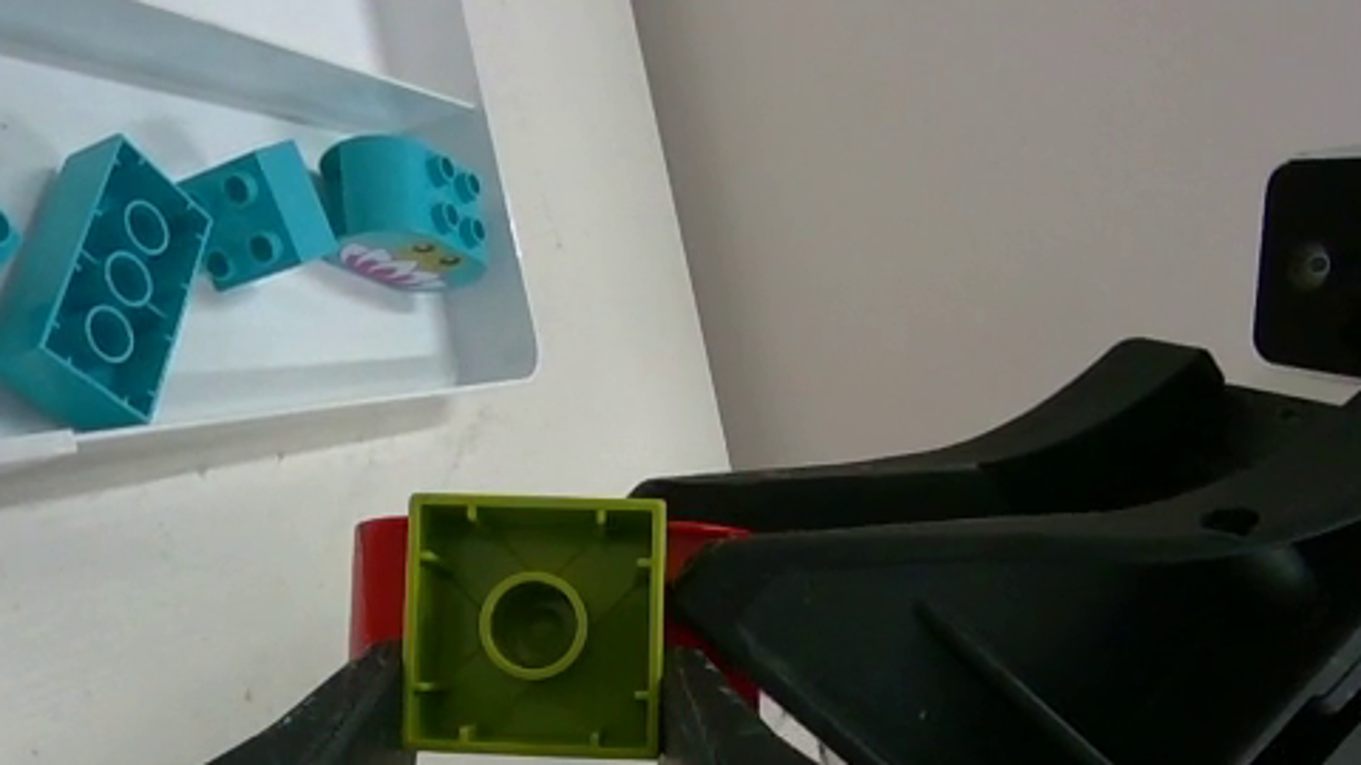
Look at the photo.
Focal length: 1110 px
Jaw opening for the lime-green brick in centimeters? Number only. 3.2
